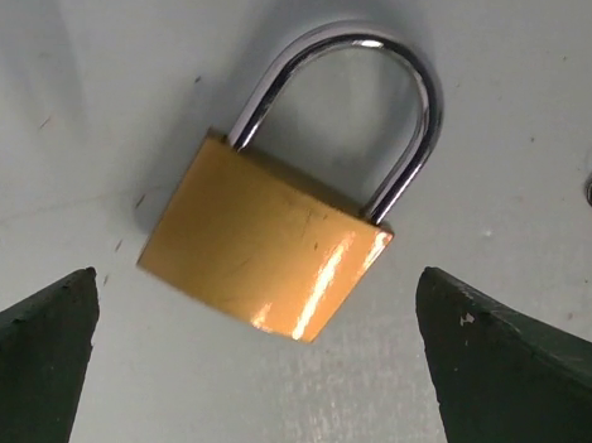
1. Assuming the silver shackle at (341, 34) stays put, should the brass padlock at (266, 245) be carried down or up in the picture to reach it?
up
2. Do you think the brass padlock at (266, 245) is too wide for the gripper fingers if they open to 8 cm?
no
